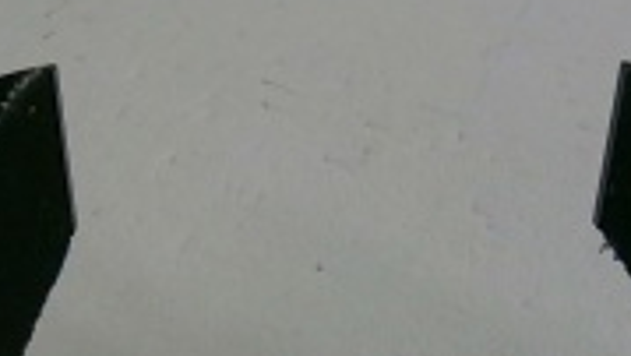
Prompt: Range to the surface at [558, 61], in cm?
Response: 26.0

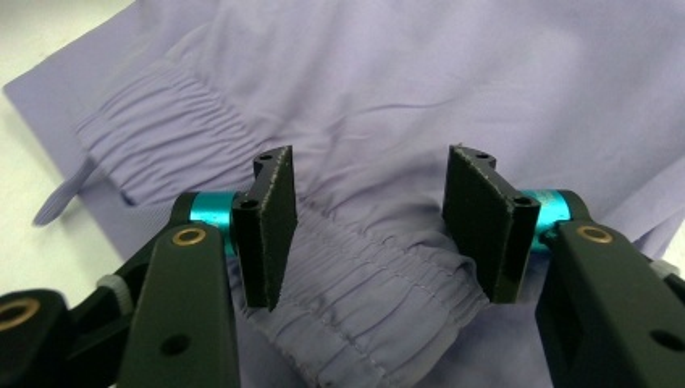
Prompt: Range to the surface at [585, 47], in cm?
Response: 14.1

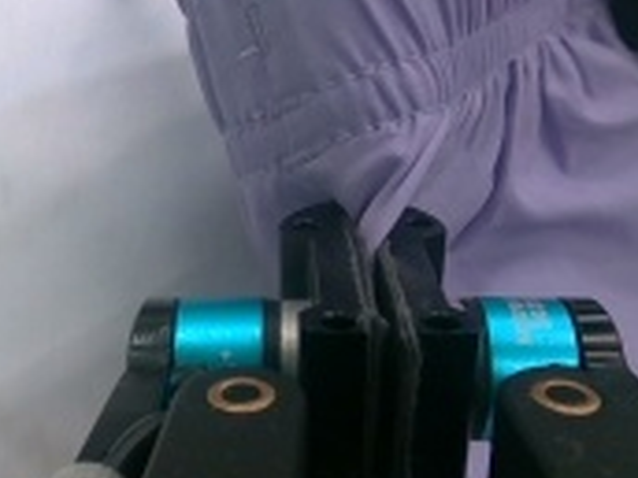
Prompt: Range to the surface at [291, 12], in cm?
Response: 11.8

